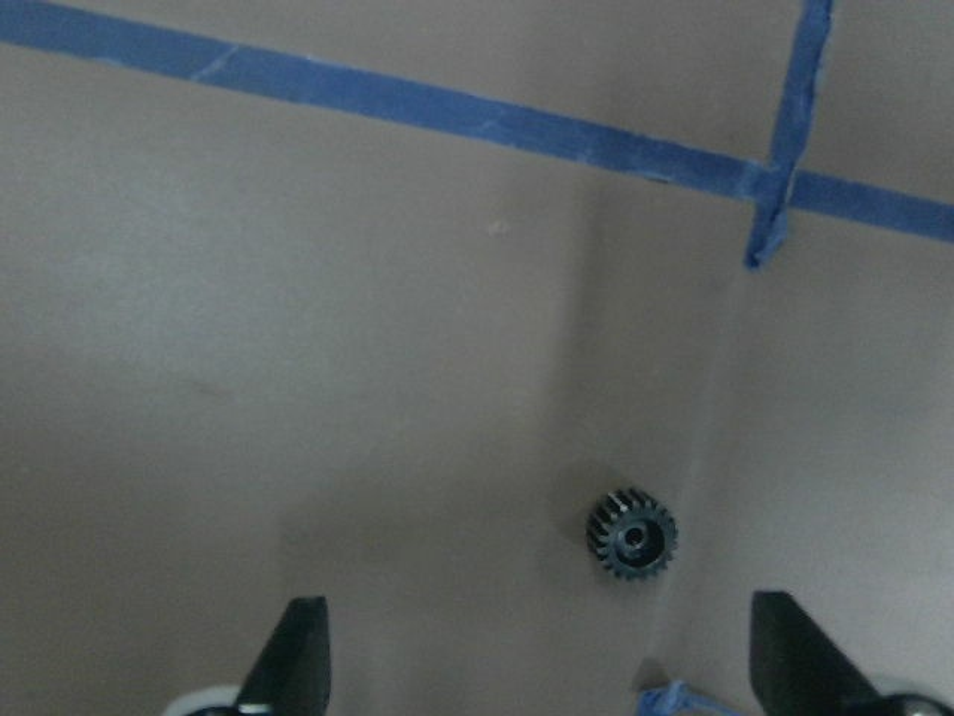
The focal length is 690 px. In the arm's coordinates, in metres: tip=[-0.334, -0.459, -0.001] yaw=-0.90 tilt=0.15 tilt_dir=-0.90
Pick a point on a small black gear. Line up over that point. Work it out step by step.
Small black gear: pixel (631, 530)
Going straight down, the gripper lands at: (515, 567)
Gap right in the picture ≈ 0.031 m
Gap up in the picture ≈ 0.010 m
Picture right, in the arm's axes = (cos(yaw), sin(yaw)) = (cos(-0.90), sin(-0.90)) = (0.622, -0.783)
Picture up, in the arm's axes = (-sin(yaw), cos(yaw)) = (0.783, 0.622)
Move = gap right × picture right + gap up × picture up = 0.031 × (0.622, -0.783) + 0.010 × (0.783, 0.622) = (0.027, -0.018) m
Goal = tip + move = (-0.334, -0.459) + (0.027, -0.018) = (-0.307, -0.477) m
Length of the move = √(0.027² + (-0.018)²) = 0.032 m
Already lined up (within 0.02 m)? 0.032 ≥ 0.02, so no
